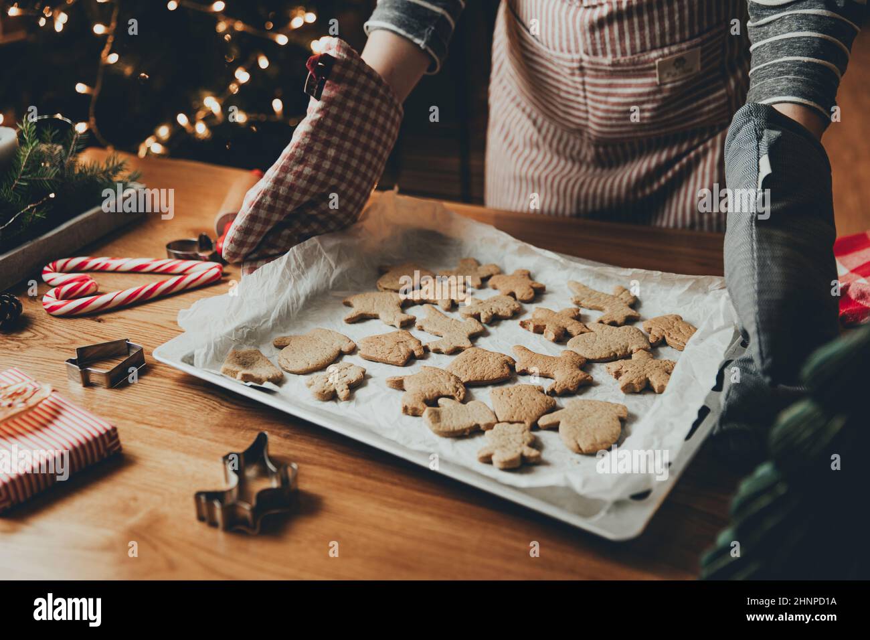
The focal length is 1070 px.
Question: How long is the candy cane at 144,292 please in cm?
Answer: 15.7 cm

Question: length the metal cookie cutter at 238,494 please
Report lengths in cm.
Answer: 6.6 cm

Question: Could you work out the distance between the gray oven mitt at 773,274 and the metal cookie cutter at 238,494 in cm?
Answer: 37.0 cm

